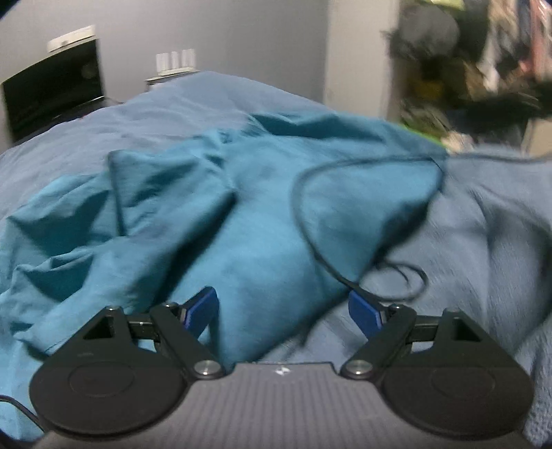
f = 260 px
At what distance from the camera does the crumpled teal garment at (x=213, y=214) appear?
0.245 m
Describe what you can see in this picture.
A rumpled teal-blue cloth lies on a paler grey-blue covered surface, with a dark gripper in the foreground and a grey wall behind.
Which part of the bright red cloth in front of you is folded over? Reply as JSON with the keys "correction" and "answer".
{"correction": "The cloth is teal-blue, not bright red.", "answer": "The left part of the teal-blue cloth is folded over."}
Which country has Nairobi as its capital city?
Kenya
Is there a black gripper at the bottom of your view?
Yes, there is.
